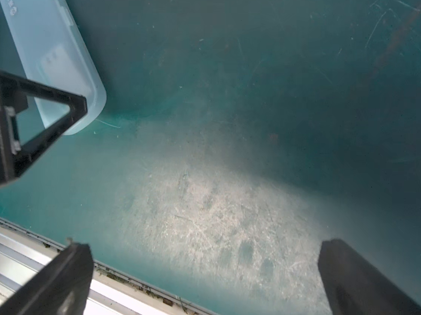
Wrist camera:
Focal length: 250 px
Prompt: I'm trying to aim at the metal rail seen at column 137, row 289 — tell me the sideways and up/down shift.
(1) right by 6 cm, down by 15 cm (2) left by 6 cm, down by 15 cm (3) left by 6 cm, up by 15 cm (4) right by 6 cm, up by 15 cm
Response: 2

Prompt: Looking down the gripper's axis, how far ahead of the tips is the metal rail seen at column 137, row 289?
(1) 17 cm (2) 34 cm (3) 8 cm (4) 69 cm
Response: 3

